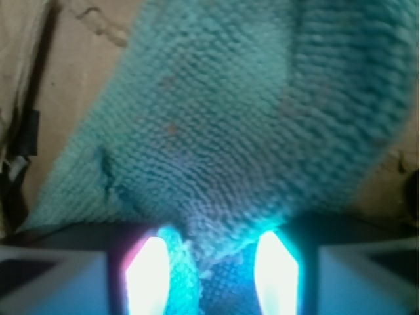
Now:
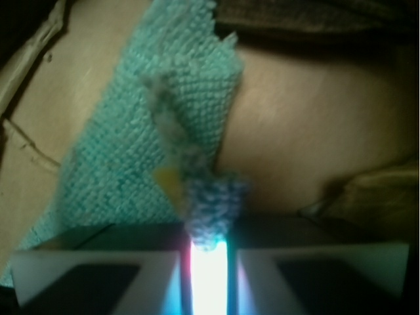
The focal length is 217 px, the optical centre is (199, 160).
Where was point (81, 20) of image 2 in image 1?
out of view
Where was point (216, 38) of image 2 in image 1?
out of view
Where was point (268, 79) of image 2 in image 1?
out of view
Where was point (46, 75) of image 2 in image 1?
out of view
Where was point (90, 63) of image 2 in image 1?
out of view
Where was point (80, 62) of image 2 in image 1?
out of view
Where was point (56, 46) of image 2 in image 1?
out of view
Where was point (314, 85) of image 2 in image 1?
out of view
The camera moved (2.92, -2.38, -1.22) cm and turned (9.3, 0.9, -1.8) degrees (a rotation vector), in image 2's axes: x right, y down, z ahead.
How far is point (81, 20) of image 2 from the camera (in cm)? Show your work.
Match in image 1: out of view, so can't triangulate
Depth by eye: about 6.3 cm
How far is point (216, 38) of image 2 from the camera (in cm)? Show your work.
Match in image 1: out of view, so can't triangulate
Depth by eye: about 5.6 cm
